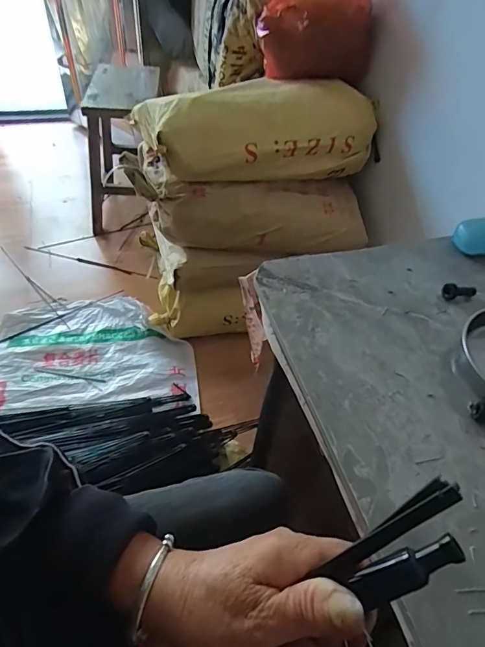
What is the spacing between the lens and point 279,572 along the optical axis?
0.22 metres

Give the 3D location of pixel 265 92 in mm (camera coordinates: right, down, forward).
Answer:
(62, -626, 1141)

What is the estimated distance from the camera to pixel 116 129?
2.19m

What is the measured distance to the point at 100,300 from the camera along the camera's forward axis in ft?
4.99

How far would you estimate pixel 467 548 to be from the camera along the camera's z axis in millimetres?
307

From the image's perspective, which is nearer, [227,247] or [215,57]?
[227,247]

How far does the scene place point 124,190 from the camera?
1.74 m

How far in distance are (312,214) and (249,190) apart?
8.77 inches

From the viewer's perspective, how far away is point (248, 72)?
1410 mm

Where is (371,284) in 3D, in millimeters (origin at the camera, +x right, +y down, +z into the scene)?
(151, -46, 491)

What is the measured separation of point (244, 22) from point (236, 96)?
367 mm

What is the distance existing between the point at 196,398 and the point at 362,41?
114.9 cm

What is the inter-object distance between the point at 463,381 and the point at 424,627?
22.2 cm

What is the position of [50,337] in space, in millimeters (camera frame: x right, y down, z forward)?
(-635, 46, 1392)

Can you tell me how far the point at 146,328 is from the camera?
1.43 metres

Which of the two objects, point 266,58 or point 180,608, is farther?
point 266,58

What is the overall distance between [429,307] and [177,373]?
975mm

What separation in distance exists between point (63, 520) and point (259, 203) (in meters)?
1.03

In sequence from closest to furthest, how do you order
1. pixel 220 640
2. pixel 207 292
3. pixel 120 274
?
pixel 220 640 < pixel 207 292 < pixel 120 274

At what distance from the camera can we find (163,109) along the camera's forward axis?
3.540 feet

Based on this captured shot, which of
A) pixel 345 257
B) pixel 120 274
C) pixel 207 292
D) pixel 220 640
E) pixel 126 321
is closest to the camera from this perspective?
pixel 220 640

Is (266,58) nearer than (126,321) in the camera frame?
Yes

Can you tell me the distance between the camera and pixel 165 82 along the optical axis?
2.04 metres
